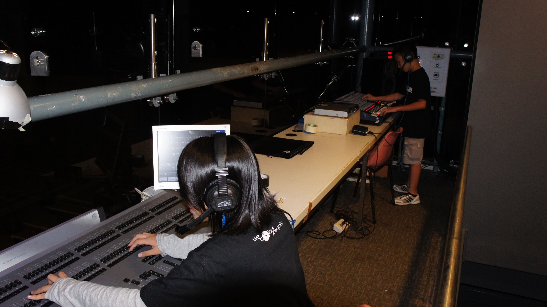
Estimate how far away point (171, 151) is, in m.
1.85
